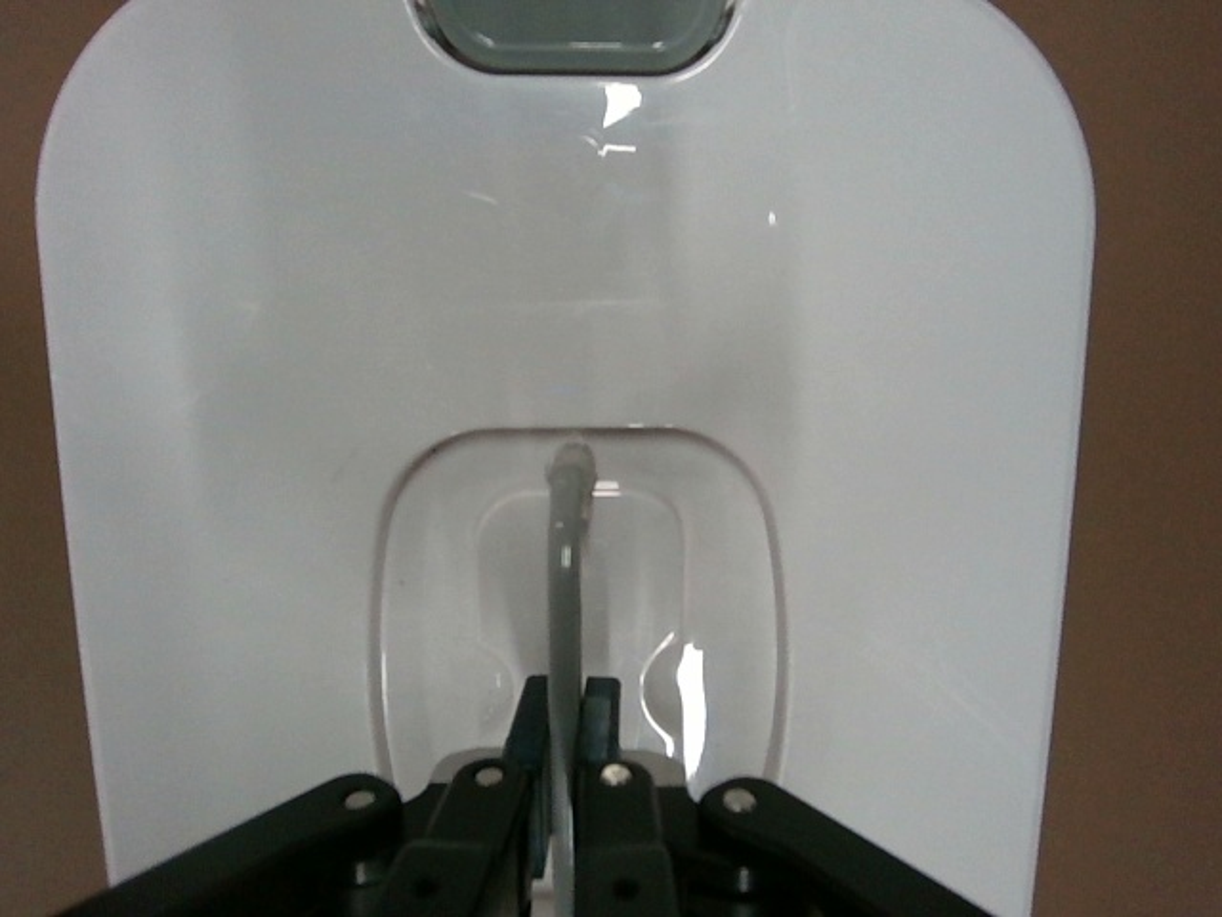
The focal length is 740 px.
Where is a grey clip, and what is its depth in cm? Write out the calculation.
Pixel: (569, 29)
Edges: (432, 38), (720, 38)
Span in the image = 720 - 432 = 288 px
Actual span ≈ 5.9 cm
Depth = focal length * actual span / span in the image = 740 * 5.9 / 288 = 15.2 cm
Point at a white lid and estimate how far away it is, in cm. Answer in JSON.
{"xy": [289, 383], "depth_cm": 16.5}
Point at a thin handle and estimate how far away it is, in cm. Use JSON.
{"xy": [568, 554], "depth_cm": 15.7}
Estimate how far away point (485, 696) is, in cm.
17.7
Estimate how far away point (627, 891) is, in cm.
8.5
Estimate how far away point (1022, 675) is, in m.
0.174
